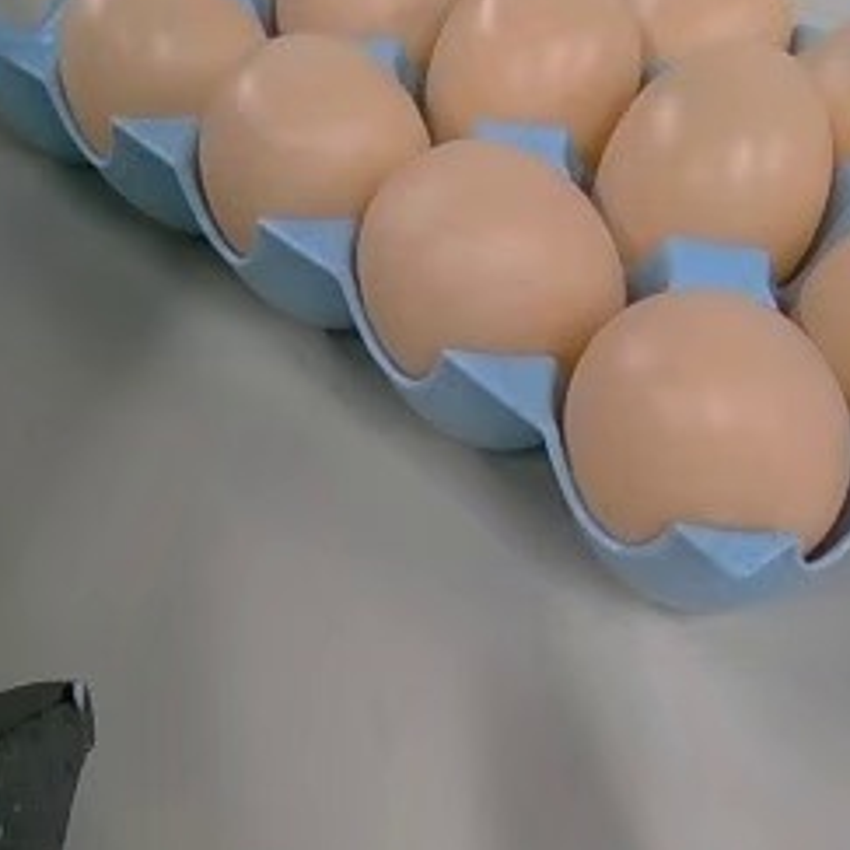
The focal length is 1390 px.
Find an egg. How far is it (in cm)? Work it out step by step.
Position in the image: (708, 421)
Edges: (705, 522), (714, 291)
Size in the image = sqrt((714 - 705)^2 + (522 - 291)^2) = 231 px
Physical size: about 3.5 cm
Distance from the camera = focal length * physical size / size in the image = 1390 * 3.5 / 231 = 21.1 cm
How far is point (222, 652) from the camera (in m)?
0.210
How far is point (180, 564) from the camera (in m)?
0.224
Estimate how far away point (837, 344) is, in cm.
22.4
